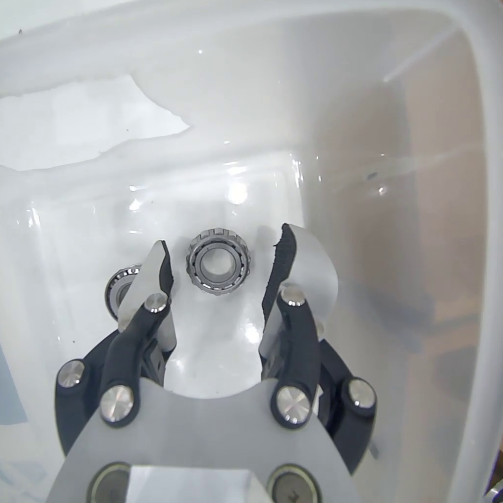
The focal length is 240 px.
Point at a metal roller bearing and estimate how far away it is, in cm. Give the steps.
Location: (217, 260)
Endpoints: (218, 228), (218, 294)
Span in the image = 294 − 228 = 66 px
Physical span ≈ 3.8 cm
Distance from the camera = focal length × physical span / span in the image = 240 × 3.8 / 66 = 13.8 cm
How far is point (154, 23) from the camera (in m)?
0.12
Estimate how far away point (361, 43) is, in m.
0.12
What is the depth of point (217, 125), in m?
0.13
